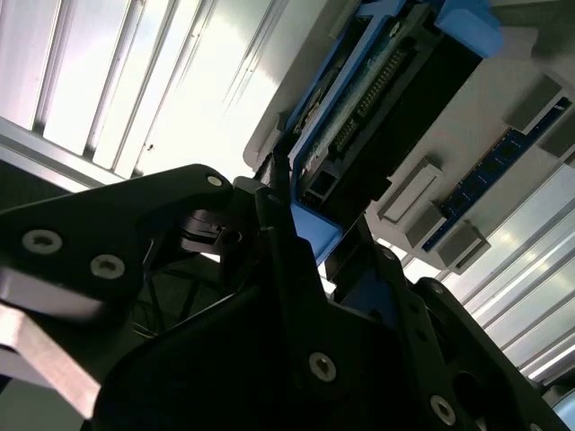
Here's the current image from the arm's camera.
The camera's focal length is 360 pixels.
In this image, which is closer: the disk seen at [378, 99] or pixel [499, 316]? The disk seen at [378, 99]
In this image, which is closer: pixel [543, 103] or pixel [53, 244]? Pixel [53, 244]
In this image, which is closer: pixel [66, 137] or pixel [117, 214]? Pixel [117, 214]
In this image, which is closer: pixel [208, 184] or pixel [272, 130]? Pixel [208, 184]
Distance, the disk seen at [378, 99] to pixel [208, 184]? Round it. About 6 cm
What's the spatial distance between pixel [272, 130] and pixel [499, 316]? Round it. About 29 cm
